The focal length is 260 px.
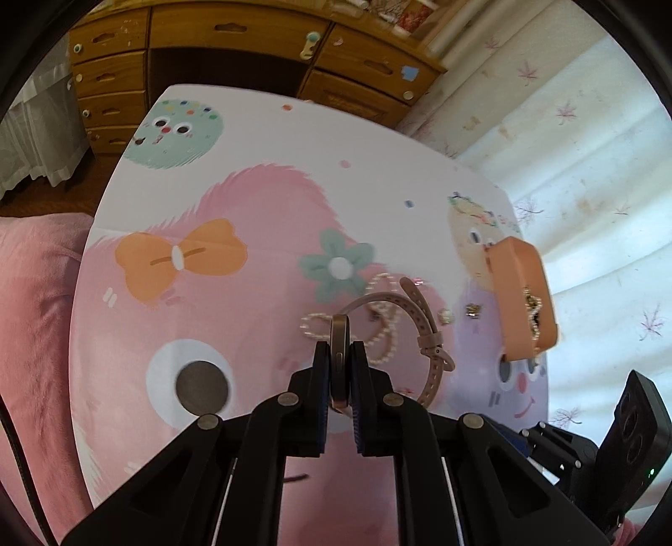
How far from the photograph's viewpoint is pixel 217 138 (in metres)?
0.217

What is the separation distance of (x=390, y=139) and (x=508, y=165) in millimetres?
321

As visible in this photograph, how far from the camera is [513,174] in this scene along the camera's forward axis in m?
0.441

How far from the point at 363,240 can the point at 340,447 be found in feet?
0.620

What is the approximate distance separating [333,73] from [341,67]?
0.030 meters

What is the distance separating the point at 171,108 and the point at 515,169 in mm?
637

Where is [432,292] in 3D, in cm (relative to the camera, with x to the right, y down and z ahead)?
(10.6, 0.8, 26.7)

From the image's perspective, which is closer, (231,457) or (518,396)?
(231,457)

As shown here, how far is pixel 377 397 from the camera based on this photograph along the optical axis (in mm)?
80

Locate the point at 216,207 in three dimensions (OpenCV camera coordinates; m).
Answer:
(-0.100, -0.066, 0.198)

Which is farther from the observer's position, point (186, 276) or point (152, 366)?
point (186, 276)

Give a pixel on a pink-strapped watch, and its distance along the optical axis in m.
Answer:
[339,357], 0.107 m

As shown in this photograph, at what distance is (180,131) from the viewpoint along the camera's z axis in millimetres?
202

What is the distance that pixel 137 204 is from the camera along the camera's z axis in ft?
0.551

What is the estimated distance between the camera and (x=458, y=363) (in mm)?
254

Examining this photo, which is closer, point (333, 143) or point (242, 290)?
point (242, 290)

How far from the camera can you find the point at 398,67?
508mm

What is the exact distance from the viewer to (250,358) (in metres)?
0.176
